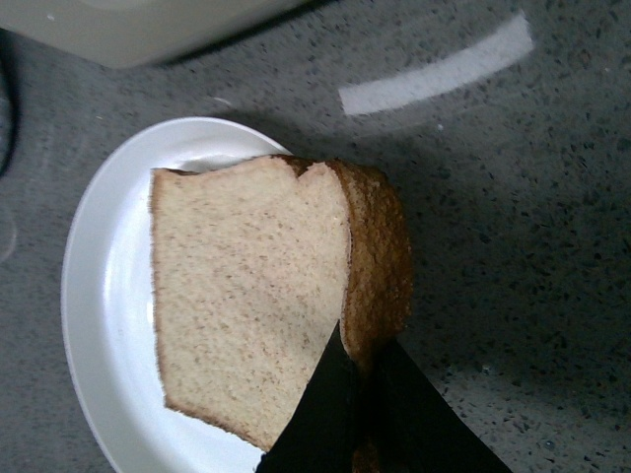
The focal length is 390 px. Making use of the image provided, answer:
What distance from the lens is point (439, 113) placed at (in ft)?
0.436

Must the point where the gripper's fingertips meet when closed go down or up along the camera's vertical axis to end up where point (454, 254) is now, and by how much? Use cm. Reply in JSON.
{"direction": "up", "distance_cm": 1.8}

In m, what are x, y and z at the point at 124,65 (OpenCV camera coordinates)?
(-0.084, -0.077, 0.171)

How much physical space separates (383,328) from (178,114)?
15.8cm

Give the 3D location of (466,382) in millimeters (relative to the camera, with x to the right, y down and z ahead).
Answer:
(51, 48, 133)

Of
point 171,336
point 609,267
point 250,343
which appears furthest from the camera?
point 171,336

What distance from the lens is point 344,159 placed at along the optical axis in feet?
0.494

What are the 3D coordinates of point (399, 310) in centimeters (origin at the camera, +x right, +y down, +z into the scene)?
(1.9, 1.6, 8.9)

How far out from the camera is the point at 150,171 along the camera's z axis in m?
0.188

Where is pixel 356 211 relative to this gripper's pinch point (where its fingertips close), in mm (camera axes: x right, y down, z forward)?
(1, -29, -15)

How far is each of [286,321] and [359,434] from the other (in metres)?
0.061

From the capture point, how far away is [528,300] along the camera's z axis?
12.3cm

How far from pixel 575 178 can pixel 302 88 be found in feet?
0.336

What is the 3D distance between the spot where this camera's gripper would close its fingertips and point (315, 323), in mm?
28

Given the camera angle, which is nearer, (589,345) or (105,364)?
(589,345)

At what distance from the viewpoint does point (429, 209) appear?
13.6cm

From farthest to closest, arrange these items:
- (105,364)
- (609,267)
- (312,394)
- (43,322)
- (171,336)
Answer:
(43,322) > (105,364) > (171,336) > (609,267) > (312,394)

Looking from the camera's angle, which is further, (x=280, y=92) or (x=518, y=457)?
(x=280, y=92)

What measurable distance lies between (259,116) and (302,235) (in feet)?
0.224

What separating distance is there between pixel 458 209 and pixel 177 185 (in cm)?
11.2

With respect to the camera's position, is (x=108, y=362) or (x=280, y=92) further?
(x=108, y=362)

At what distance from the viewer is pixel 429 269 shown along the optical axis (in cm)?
13.7

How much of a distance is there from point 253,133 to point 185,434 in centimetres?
15.4

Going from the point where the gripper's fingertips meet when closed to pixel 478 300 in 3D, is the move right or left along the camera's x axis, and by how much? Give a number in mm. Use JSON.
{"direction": "right", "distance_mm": 46}

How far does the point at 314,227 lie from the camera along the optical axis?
12.5 cm

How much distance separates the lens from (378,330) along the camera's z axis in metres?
0.083

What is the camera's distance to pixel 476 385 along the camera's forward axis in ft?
0.432
